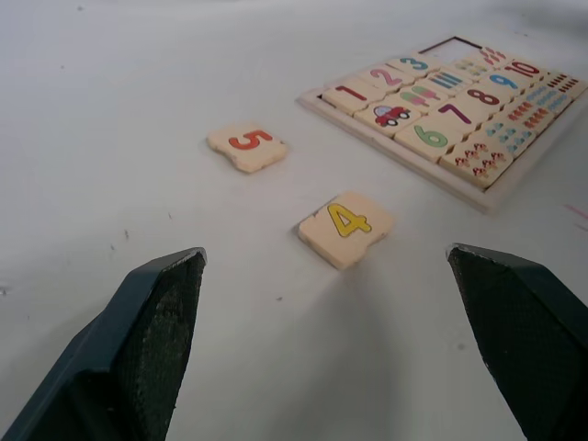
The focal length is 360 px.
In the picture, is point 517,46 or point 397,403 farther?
point 517,46

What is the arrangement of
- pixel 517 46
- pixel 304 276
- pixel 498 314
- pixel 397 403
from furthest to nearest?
pixel 517 46 → pixel 304 276 → pixel 397 403 → pixel 498 314

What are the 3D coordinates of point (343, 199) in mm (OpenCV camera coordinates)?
(22, -10, 162)

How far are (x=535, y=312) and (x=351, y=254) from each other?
7.8 cm

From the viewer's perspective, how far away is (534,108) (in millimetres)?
236

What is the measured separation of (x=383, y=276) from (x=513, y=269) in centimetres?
6.7

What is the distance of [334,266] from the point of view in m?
0.140

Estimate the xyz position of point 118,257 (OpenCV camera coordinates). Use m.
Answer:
(-0.065, 0.013, 0.132)

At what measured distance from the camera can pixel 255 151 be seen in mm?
179

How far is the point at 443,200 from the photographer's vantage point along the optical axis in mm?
172

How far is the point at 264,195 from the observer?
6.41 inches

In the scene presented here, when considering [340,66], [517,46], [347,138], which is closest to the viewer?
[347,138]

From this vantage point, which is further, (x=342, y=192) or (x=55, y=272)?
(x=342, y=192)

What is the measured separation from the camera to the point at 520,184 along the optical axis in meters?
0.186

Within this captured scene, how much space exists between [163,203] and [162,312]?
0.298ft

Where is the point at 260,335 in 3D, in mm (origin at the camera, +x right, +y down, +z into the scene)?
(-11, 37, 118)

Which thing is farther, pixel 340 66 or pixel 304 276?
pixel 340 66

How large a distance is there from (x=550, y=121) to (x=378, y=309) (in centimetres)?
19.5

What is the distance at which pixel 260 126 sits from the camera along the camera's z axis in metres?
0.199

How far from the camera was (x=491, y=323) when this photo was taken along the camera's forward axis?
0.082 meters

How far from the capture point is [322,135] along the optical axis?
0.653 feet

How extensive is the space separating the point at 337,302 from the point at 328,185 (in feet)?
0.208

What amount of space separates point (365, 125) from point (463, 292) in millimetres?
135
